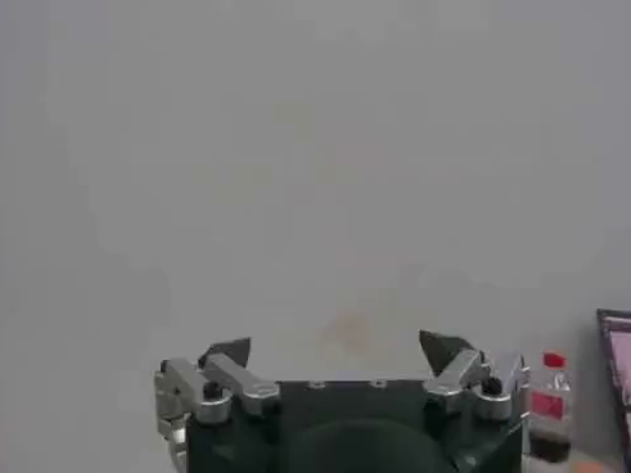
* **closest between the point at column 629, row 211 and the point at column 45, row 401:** the point at column 45, row 401
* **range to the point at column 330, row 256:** 737 millimeters
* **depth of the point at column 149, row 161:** 716 millimeters
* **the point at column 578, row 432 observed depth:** 731 millimeters
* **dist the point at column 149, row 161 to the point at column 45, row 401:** 417 millimeters
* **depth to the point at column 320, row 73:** 735 millimeters
